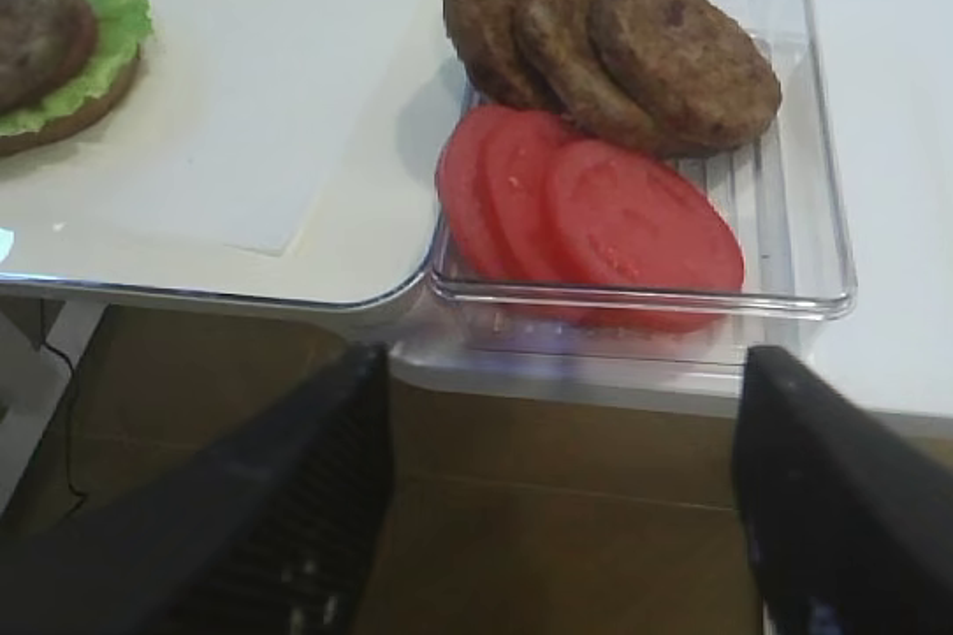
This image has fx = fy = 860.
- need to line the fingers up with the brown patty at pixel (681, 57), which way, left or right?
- right
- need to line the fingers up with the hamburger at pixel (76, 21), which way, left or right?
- left
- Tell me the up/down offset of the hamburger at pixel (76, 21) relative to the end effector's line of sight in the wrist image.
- 0.016 metres up
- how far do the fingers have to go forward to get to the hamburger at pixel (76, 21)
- 0.266 metres
